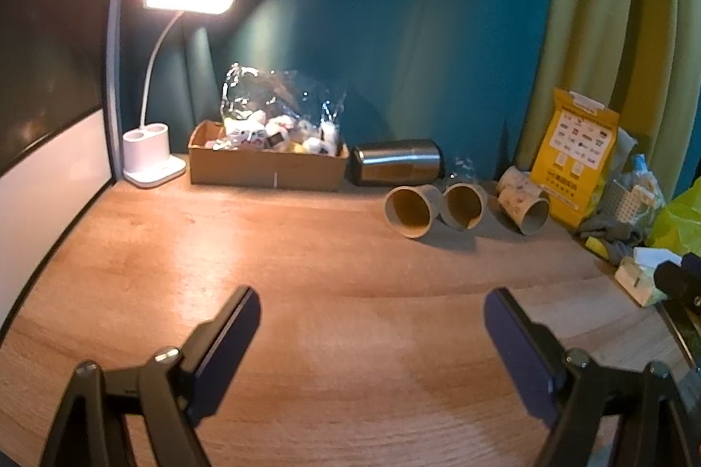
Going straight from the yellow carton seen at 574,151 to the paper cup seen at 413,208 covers 36.0 centimetres.
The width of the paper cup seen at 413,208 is 8.2 centimetres.
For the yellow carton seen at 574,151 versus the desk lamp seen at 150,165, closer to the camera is the desk lamp.
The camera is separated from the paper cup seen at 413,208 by 47.8 centimetres.
